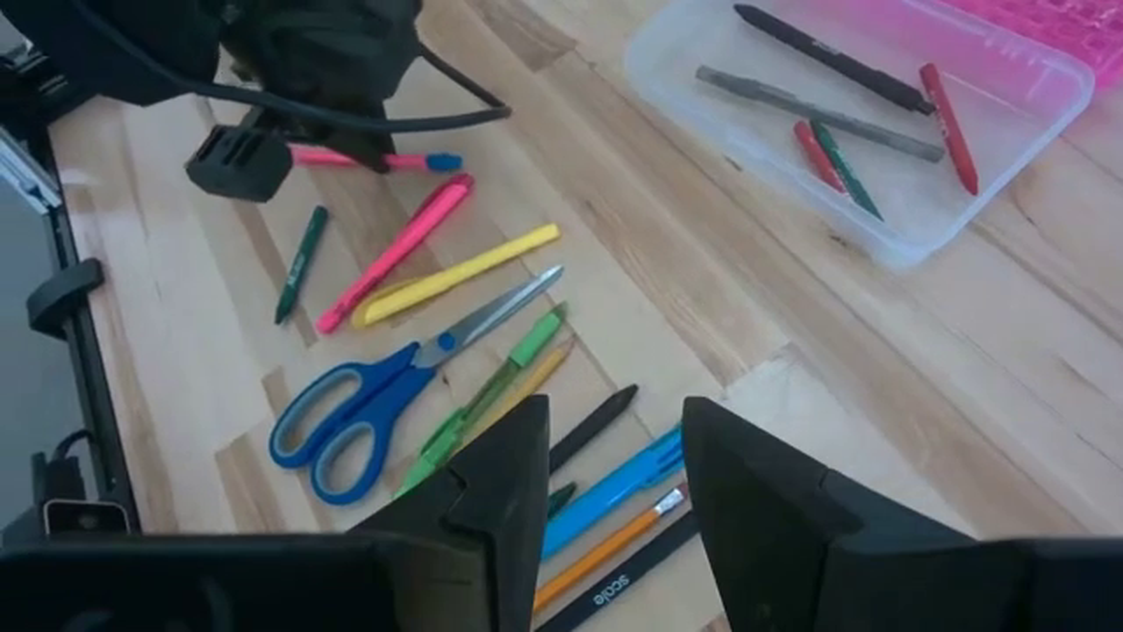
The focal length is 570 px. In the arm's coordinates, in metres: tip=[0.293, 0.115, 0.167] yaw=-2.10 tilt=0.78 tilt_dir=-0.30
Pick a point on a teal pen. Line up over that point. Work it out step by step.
Teal pen: at (318, 220)
Where the gripper would land: (665, 504)
Offset right in the picture ≈ -0.226 m
Offset up in the picture ≈ 0.191 m
Picture right, in the arm's axes = (cos(yaw), sin(yaw)) = (cos(-2.10), sin(-2.10)) = (-0.505, -0.863)
Picture up, in the arm's axes = (-sin(yaw), cos(yaw)) = (0.863, -0.505)
Move = offset right × picture right + offset up × picture up = -0.226 × (-0.505, -0.863) + 0.191 × (0.863, -0.505) = (0.279, 0.099) m
Target = tip + move = (0.293, 0.115) + (0.279, 0.099) = (0.572, 0.214) m
Length of the move = √(0.279² + 0.099²) = 0.296 m
Lined up to begin with (within 0.02 m)? 0.296 ≥ 0.02, so no
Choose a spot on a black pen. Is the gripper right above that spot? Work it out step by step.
Black pen: at (895, 90)
Where the gripper would land: (665, 504)
Offset right in the picture ≈ 0.146 m
Offset up in the picture ≈ 0.226 m
Picture right, in the arm's axes = (cos(yaw), sin(yaw)) = (cos(-2.10), sin(-2.10)) = (-0.505, -0.863)
Picture up, in the arm's axes = (-sin(yaw), cos(yaw)) = (0.863, -0.505)
Move = offset right × picture right + offset up × picture up = 0.146 × (-0.505, -0.863) + 0.226 × (0.863, -0.505) = (0.121, -0.240) m
Target = tip + move = (0.293, 0.115) + (0.121, -0.240) = (0.414, -0.125) m
Length of the move = √(0.121² + (-0.240)²) = 0.269 m
Lined up (within 0.02 m)? 0.269 ≥ 0.02, so no
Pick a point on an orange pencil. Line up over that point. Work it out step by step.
Orange pencil: at (637, 527)
Where the gripper would land: (665, 504)
Offset right in the picture ≈ -0.014 m
Offset up in the picture ≈ -0.010 m
Picture right, in the arm's axes = (cos(yaw), sin(yaw)) = (cos(-2.10), sin(-2.10)) = (-0.505, -0.863)
Picture up, in the arm's axes = (-sin(yaw), cos(yaw)) = (0.863, -0.505)
Move = offset right × picture right + offset up × picture up = -0.014 × (-0.505, -0.863) + (-0.010) × (0.863, -0.505) = (-0.002, 0.017) m
Target = tip + move = (0.293, 0.115) + (-0.002, 0.017) = (0.291, 0.132) m
Length of the move = √((-0.002)² + 0.017²) = 0.017 m
Lined up to begin with (within 0.02 m)? 0.017 < 0.02, so yes
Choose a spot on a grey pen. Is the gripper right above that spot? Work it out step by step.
Grey pen: at (743, 86)
Where the gripper would land: (665, 504)
Offset right in the picture ≈ 0.063 m
Offset up in the picture ≈ 0.250 m
Picture right, in the arm's axes = (cos(yaw), sin(yaw)) = (cos(-2.10), sin(-2.10)) = (-0.505, -0.863)
Picture up, in the arm's axes = (-sin(yaw), cos(yaw)) = (0.863, -0.505)
Move = offset right × picture right + offset up × picture up = 0.063 × (-0.505, -0.863) + 0.250 × (0.863, -0.505) = (0.184, -0.181) m
Target = tip + move = (0.293, 0.115) + (0.184, -0.181) = (0.477, -0.066) m
Length of the move = √(0.184² + (-0.181)²) = 0.258 m
Lined up (within 0.02 m)? 0.258 ≥ 0.02, so no
